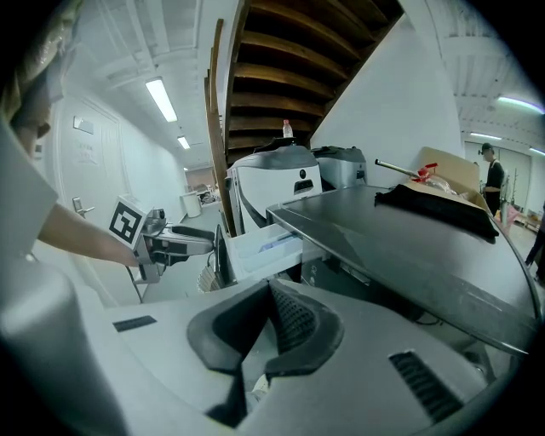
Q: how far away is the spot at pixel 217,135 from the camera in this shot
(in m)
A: Maybe 1.313 m.
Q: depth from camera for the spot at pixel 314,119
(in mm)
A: Looks like 1429 mm.
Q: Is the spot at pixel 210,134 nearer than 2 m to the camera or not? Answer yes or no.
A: Yes.
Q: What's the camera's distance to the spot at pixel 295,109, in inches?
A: 45.2 in, roughly.
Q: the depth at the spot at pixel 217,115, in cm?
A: Roughly 122.7 cm from the viewpoint.
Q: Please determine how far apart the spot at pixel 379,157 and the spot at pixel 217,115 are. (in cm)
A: roughly 184.1 cm
